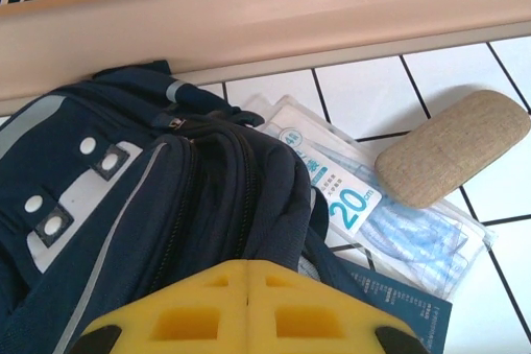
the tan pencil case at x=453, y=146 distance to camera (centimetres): 35
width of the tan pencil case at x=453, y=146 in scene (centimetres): 6
